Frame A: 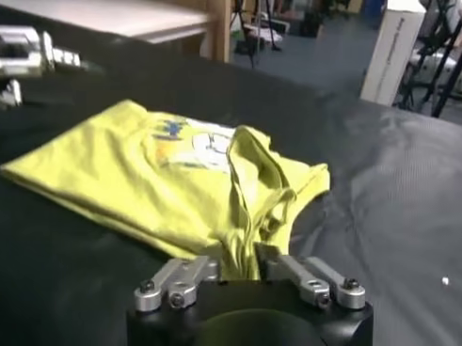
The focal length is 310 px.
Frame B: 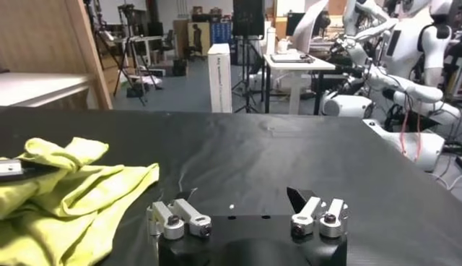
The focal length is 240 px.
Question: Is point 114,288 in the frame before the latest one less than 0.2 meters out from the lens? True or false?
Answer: false

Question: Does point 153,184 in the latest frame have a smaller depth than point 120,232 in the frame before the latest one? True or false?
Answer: false

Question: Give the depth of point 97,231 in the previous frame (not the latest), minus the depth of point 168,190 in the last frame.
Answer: -0.10 meters

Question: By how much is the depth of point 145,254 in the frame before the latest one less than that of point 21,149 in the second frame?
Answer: 0.23 meters

